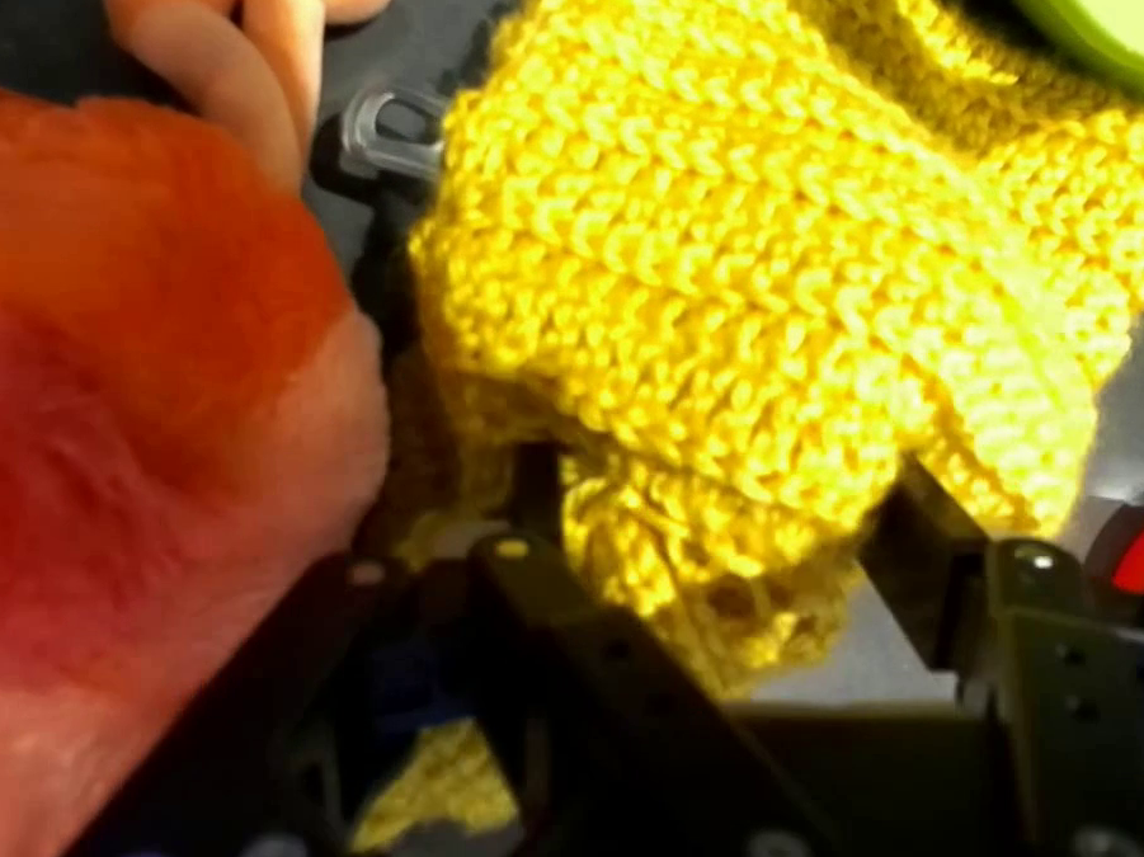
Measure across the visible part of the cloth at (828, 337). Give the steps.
Real size ≈ 11.9 cm
Opposite edges: (444, 168), (1087, 451)
Size in pixels = √((1087 − 444)² + (451 − 168)²) = 703 px
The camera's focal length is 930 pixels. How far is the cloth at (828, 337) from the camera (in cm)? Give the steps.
Depth = focal length × real size / size in pixels = 930 × 11.9 / 703 = 15.7 cm
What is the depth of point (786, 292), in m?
0.144
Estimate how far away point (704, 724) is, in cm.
8.5
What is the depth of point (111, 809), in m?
0.080
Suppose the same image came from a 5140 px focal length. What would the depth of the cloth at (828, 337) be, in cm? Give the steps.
Depth = focal length × real size / size in pixels = 5140 × 11.9 / 703 = 87.0 cm
